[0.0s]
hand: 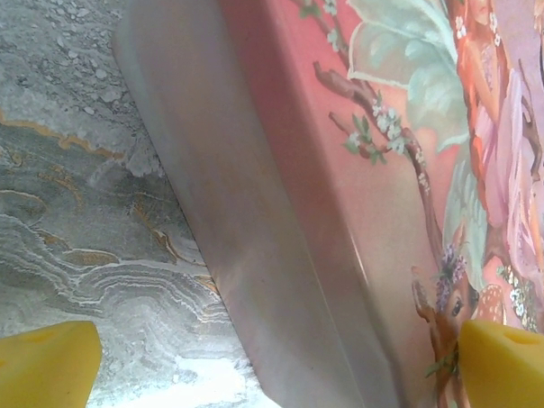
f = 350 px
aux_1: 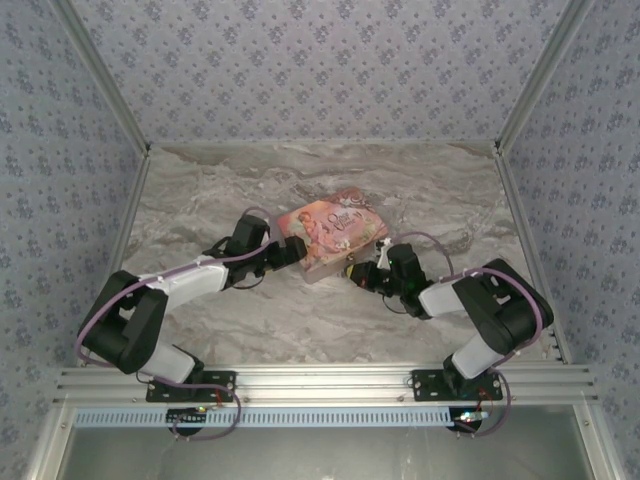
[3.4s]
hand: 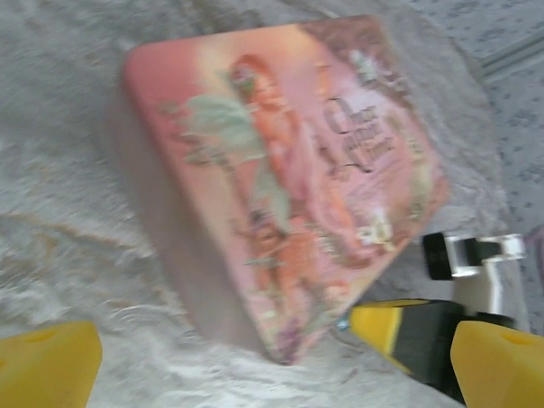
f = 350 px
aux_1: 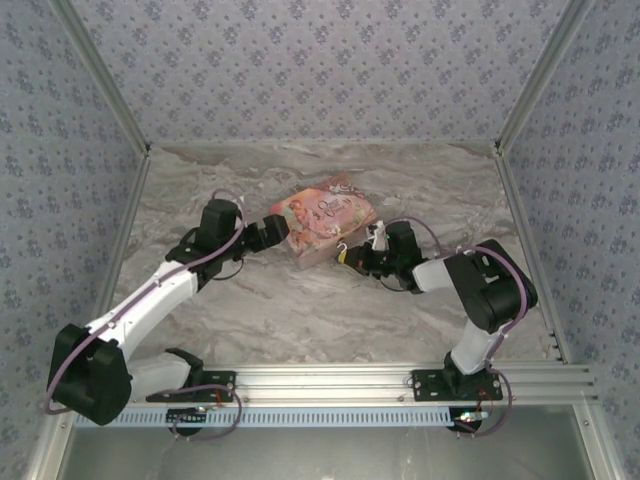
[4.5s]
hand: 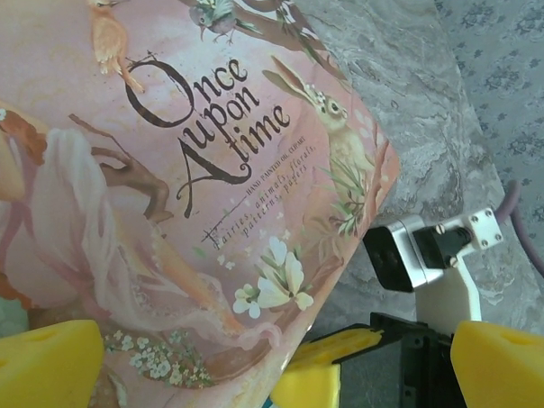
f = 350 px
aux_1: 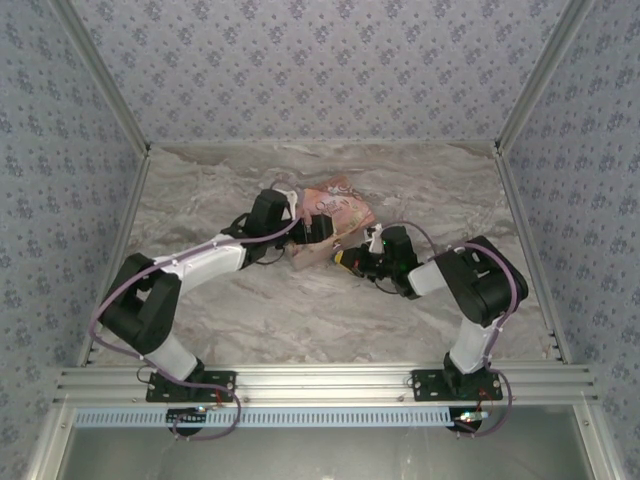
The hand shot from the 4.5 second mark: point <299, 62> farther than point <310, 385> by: 0.025m
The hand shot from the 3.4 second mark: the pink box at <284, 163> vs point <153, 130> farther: The pink box at <284, 163>
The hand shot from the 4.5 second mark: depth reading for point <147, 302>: 0.109m
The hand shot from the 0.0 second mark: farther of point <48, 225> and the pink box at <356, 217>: Point <48, 225>
